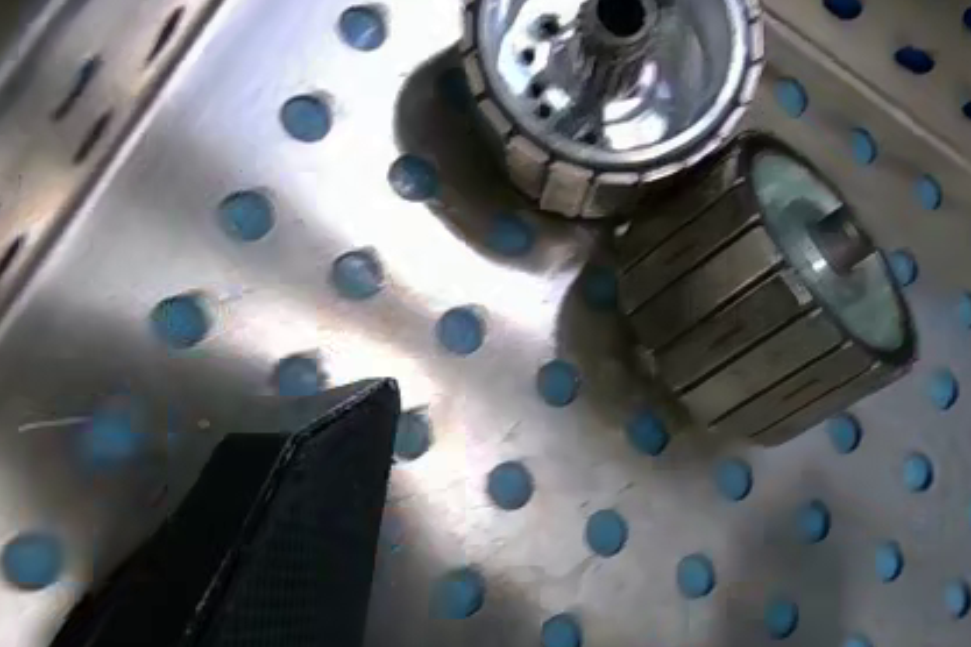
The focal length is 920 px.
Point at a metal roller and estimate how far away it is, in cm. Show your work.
Position in the image: (762, 303)
Opposite edges: (685, 190), (836, 411)
Size in the image = √((836 − 685)² + (411 − 190)²) = 268 px
Physical size ≈ 3.3 cm
Distance = focal length × physical size ÷ size in the image = 920 × 3.3 ÷ 268 = 11.3 cm
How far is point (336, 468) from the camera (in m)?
0.083
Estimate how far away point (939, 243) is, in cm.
15.8
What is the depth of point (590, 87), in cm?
10.8
